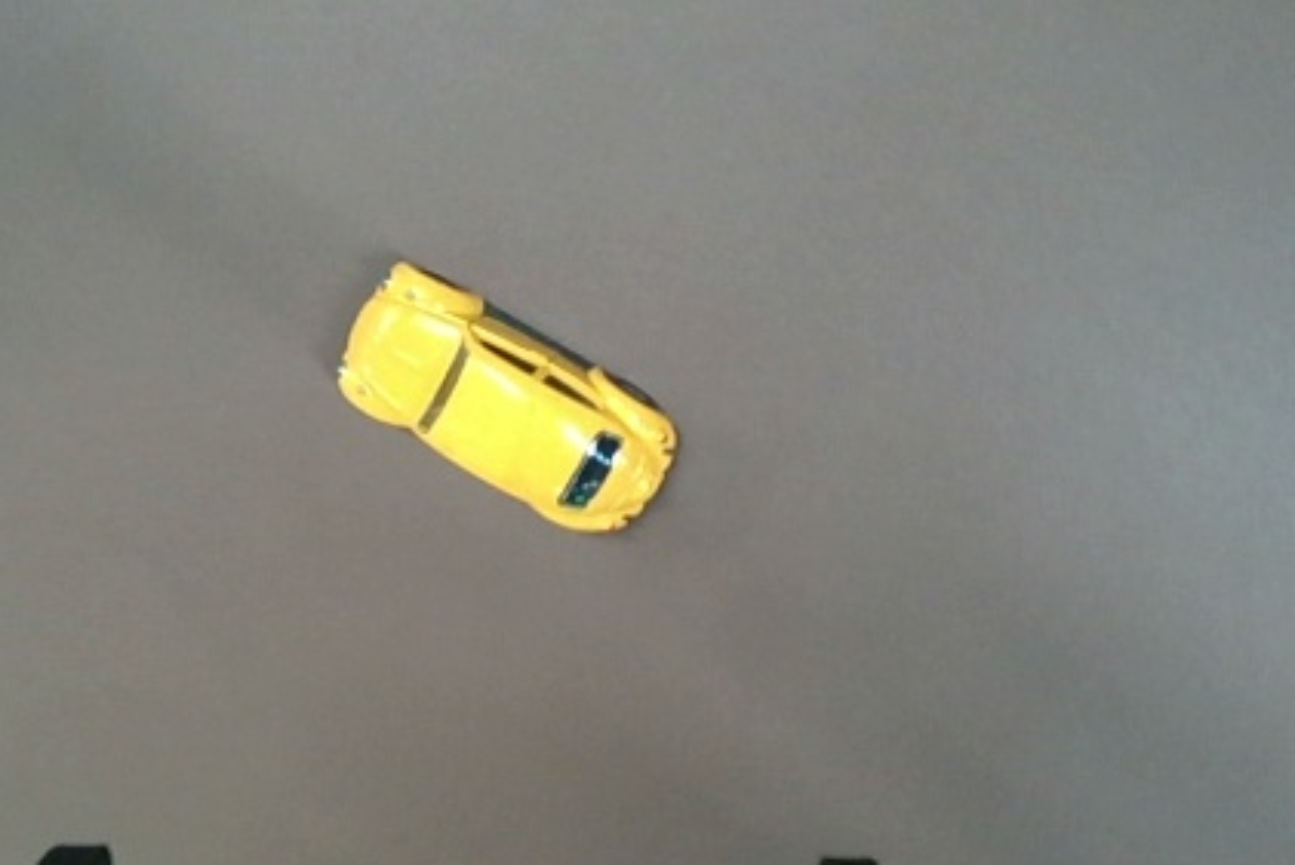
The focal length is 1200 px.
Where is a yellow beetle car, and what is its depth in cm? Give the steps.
Pixel: (441, 364)
Edges: (358, 317), (656, 489)
Span in pixels = sqrt((656 - 358)^2 + (489 - 317)^2) = 344 px
Physical span: about 10.5 cm
Depth = focal length * physical span / span in pixels = 1200 * 10.5 / 344 = 36.6 cm
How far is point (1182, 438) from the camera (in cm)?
35.8
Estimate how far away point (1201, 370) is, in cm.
35.2
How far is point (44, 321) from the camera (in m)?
0.397
